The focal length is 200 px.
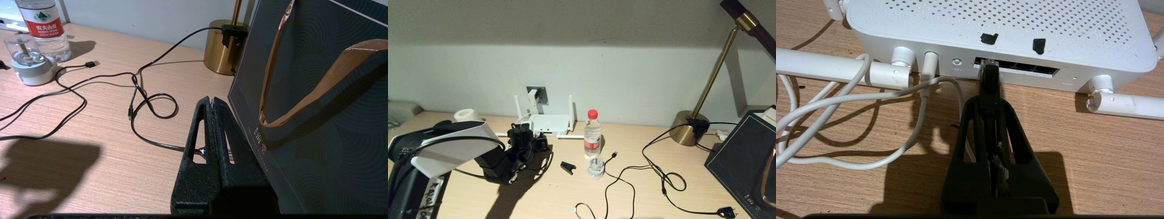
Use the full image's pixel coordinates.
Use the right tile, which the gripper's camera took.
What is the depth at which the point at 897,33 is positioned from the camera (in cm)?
10.5

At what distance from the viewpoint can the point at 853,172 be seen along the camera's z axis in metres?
0.108

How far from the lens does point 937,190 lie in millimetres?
109

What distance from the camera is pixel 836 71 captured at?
0.100 meters

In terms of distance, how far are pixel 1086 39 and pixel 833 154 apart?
0.165 m

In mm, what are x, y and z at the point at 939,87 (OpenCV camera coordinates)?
(-20, -17, 134)

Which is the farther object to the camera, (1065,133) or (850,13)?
(1065,133)

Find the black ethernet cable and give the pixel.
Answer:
(990, 81)

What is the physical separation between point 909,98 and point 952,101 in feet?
0.092

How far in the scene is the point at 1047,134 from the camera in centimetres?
13.1

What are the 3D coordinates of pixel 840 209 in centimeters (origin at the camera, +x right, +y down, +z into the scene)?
(-6.7, 5.0, 10.1)

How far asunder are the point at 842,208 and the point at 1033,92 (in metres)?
0.135

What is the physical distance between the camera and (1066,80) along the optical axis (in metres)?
0.130

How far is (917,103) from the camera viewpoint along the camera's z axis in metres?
0.128

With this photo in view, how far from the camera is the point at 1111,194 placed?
12.0 cm

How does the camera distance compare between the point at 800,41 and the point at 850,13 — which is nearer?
the point at 850,13

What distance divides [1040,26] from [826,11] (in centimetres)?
15.8
